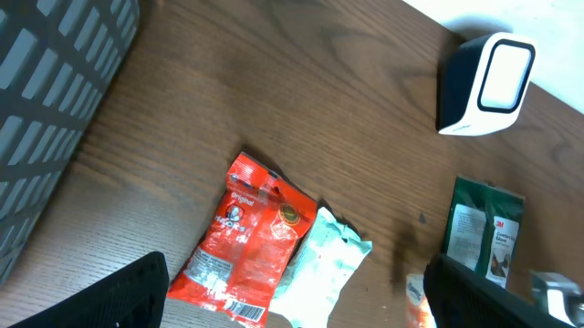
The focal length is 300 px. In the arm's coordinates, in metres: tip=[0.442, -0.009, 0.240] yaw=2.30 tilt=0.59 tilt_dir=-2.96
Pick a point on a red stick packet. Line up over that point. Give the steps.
Red stick packet: pixel (228, 281)
Going straight down, the gripper lands at: (221, 205)
Error right in the picture ≈ 0.008 m
Error up in the picture ≈ -0.075 m
Picture right, in the arm's axes = (cos(yaw), sin(yaw)) = (cos(2.30), sin(2.30)) = (-0.666, 0.746)
Picture up, in the arm's axes = (-sin(yaw), cos(yaw)) = (-0.746, -0.666)
Move = error right · picture right + error up · picture up = 0.008 · (-0.666, 0.746) + (-0.075) · (-0.746, -0.666) = (0.051, 0.056) m
New position = tip + move = (0.442, -0.009) + (0.051, 0.056) = (0.493, 0.047) m
Distance to move = √(0.051² + 0.056²) = 0.076 m
Already lined up (within 0.02 m)? 0.076 ≥ 0.02, so no
